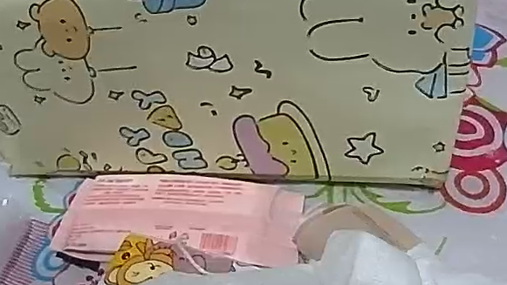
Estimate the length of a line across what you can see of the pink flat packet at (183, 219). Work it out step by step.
True span ≈ 9.3 cm
Opposite edges: (64, 215), (298, 223)
Apparent span = √((298 - 64)² + (223 - 215)²) = 234 px
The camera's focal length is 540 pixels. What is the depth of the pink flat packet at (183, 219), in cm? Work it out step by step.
Distance from the camera = focal length · true span / apparent span = 540 · 9.3 / 234 = 21.5 cm
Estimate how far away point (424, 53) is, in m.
0.162
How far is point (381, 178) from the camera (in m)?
0.202
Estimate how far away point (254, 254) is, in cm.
18.7
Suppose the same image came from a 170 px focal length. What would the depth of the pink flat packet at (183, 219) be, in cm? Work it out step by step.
Distance from the camera = focal length · true span / apparent span = 170 · 9.3 / 234 = 6.8 cm
